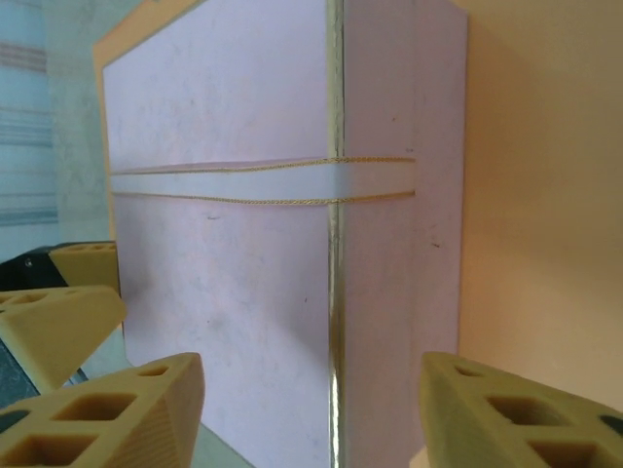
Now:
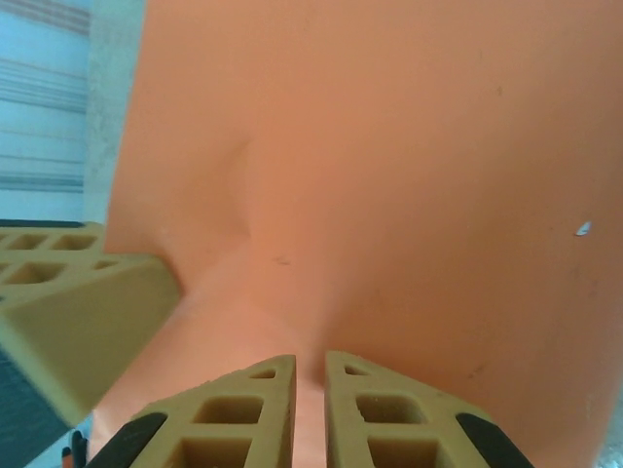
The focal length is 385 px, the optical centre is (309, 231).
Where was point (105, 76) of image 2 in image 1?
[63, 108]
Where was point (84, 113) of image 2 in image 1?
[51, 146]
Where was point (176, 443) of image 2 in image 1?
on the gripper
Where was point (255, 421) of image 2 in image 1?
on the gripper
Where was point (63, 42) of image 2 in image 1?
[24, 81]
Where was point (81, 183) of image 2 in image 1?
[56, 213]
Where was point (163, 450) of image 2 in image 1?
on the gripper
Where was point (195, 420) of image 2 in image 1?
on the gripper
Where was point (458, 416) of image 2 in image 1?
on the gripper
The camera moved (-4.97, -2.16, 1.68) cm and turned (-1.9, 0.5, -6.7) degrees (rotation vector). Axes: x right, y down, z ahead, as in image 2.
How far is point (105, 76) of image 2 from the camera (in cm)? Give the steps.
In image 1: (63, 108)
Lens distortion: small
Without the rotation = (63, 108) rotated by (1.9, -0.5, 6.7) degrees = (72, 64)
Parallax in x = 72 - 105 = -33 px
Pixels from centre = 72 - 309 = -237 px
Depth = (focal length * move right - pixels from centre * move ahead) / parallax = (385 * (-4.97) - (-237) * 1.68) / (-33) = (-1913.45 - (-398.16)) / (-33) = -1515.29 / (-33) = 45.9 cm
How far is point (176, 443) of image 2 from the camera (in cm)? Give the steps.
In image 1: it moves with the camera, so can't triangulate
Depth ~ 5.8 cm
